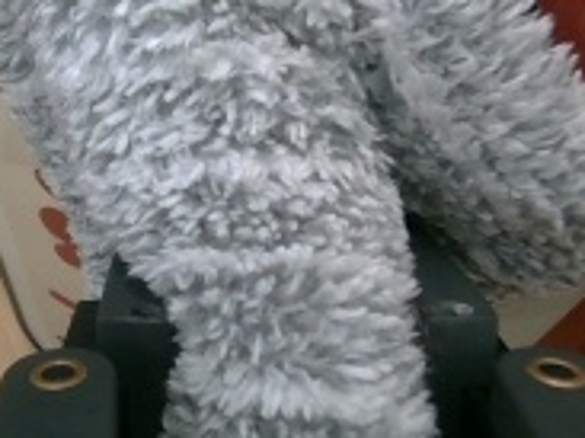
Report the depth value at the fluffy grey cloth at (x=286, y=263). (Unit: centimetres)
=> 7.2
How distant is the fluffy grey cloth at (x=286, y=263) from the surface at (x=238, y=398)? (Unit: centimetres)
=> 1.5
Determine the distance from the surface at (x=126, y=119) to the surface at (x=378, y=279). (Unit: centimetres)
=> 3.2
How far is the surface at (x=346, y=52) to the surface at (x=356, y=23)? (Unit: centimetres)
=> 0.3
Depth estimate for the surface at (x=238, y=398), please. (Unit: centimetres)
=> 7.1
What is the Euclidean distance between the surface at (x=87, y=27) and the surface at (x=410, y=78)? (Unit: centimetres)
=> 3.5
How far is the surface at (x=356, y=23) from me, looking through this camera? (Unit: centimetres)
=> 7.6
